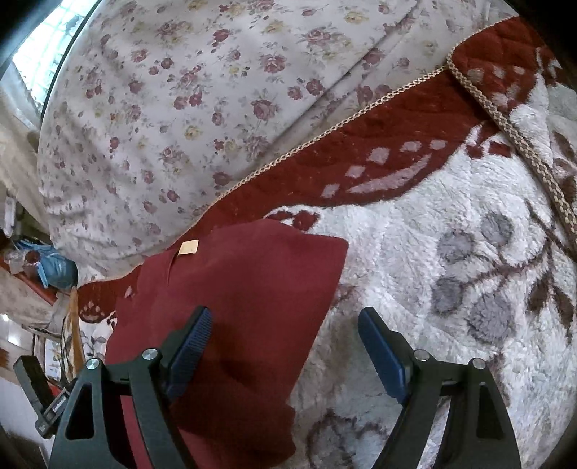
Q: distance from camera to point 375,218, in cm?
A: 14.7 cm
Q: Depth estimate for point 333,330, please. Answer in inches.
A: 5.0 in
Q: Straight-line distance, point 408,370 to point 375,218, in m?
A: 0.109 m
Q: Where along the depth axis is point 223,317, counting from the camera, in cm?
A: 14.6 cm
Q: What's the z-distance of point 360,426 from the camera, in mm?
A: 86 mm
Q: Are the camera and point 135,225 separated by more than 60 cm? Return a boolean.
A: false
